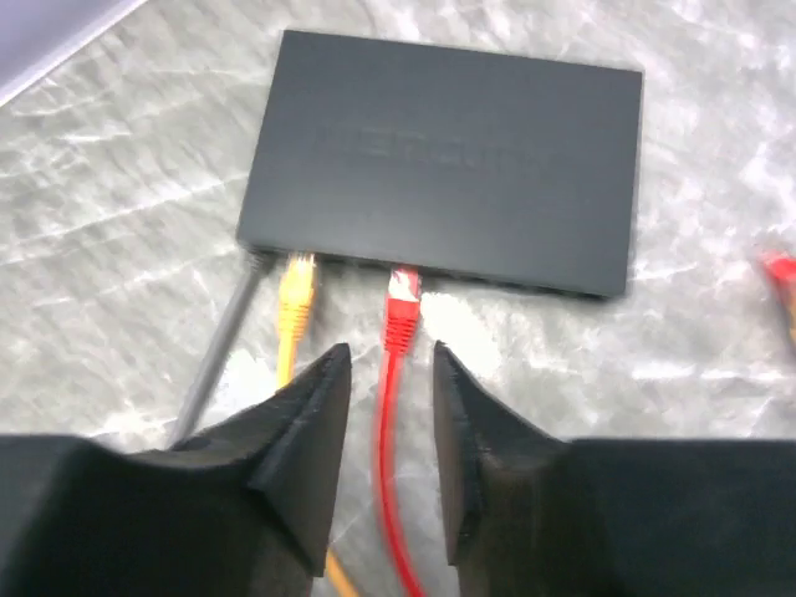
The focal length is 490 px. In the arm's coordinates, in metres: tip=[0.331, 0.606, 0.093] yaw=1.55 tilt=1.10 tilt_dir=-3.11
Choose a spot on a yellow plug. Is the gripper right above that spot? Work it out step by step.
Yellow plug: at (295, 292)
Spot straight below the gripper: (411, 373)
Gap right in the image ~ -0.047 m
Gap up in the image ~ 0.031 m
Image right, in the arm's axes = (cos(yaw), sin(yaw)) = (cos(1.55), sin(1.55)) = (0.021, 1.000)
Image up, in the arm's axes = (-sin(yaw), cos(yaw)) = (-1.000, 0.021)
Move = gap right * image right + gap up * image up = -0.047 * (0.021, 1.000) + 0.031 * (-1.000, 0.021) = (-0.032, -0.046) m
Target = tip + move = (0.331, 0.606) + (-0.032, -0.046) = (0.299, 0.560) m
Length of the move = sqrt((-0.032)**2 + (-0.046)**2) = 0.056 m
Lined up (within 0.02 m)? 0.056 >= 0.02, so no
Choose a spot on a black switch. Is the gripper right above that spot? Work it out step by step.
Black switch: at (448, 163)
Spot straight below the gripper: (411, 373)
Gap right in the image ~ 0.018 m
Gap up in the image ~ 0.087 m
Image right, in the arm's axes = (cos(yaw), sin(yaw)) = (cos(1.55), sin(1.55)) = (0.021, 1.000)
Image up, in the arm's axes = (-sin(yaw), cos(yaw)) = (-1.000, 0.021)
Move = gap right * image right + gap up * image up = 0.018 * (0.021, 1.000) + 0.087 * (-1.000, 0.021) = (-0.087, 0.020) m
Target = tip + move = (0.331, 0.606) + (-0.087, 0.020) = (0.244, 0.626) m
Length of the move = sqrt((-0.087)**2 + 0.020**2) = 0.089 m
Lined up (within 0.02 m)? 0.089 >= 0.02, so no
